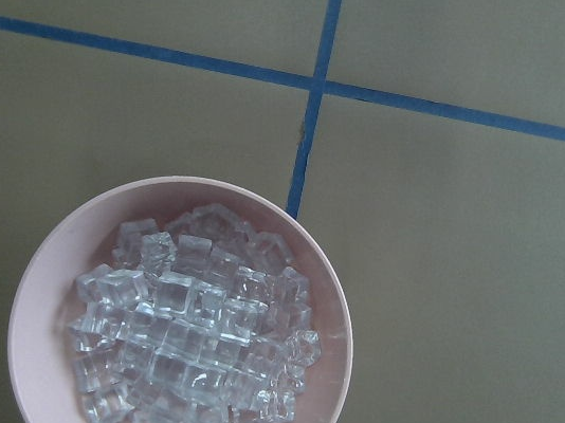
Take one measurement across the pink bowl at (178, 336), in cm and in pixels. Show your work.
Physical span ≈ 20.1 cm
Edges: (8, 336), (351, 336)
Apparent span = 351 - 8 = 343 px
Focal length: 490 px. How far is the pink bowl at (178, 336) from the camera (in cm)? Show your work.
Distance = focal length · physical span / apparent span = 490 · 20.1 / 343 = 28.7 cm
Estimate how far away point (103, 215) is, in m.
0.304
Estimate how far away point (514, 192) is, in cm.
38.1
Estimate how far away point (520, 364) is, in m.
0.383
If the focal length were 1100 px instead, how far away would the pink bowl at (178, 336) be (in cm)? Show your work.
Distance = focal length · physical span / apparent span = 1100 · 20.1 / 343 = 64.5 cm
